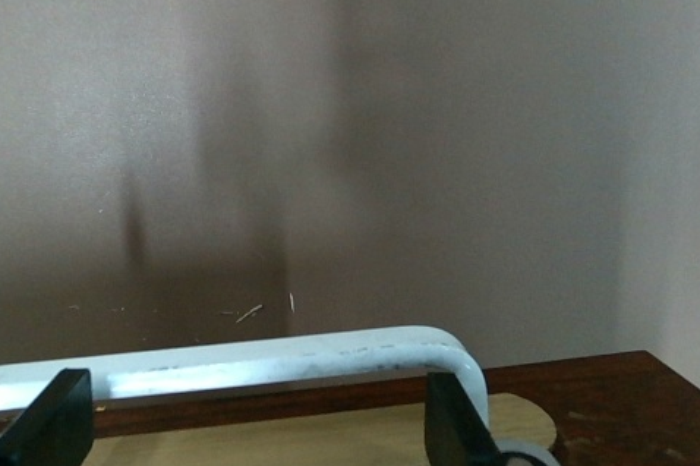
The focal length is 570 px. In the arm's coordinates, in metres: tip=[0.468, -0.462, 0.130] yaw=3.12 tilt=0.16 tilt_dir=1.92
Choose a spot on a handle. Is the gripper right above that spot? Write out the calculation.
Handle: at (175, 377)
Where the gripper would land: (261, 226)
Error right in the picture ~ -0.022 m
Error up in the picture ~ 0.011 m, ignoring height (the point only appears below the landing spot because of the viewpoint)
Picture right, in the arm's axes = (cos(yaw), sin(yaw)) = (cos(3.12), sin(3.12)) = (-1.000, 0.022)
Picture up, in the arm's axes = (-sin(yaw), cos(yaw)) = (-0.022, -1.000)
Move = error right * picture right + error up * picture up = -0.022 * (-1.000, 0.022) + 0.011 * (-0.022, -1.000) = (0.022, -0.011) m
Goal = tip + move = (0.468, -0.462) + (0.022, -0.011) = (0.490, -0.473) m
Length of the move = sqrt(0.022**2 + (-0.011)**2) = 0.025 m
Lined up (within 0.02 m)? 0.025 >= 0.02, so no
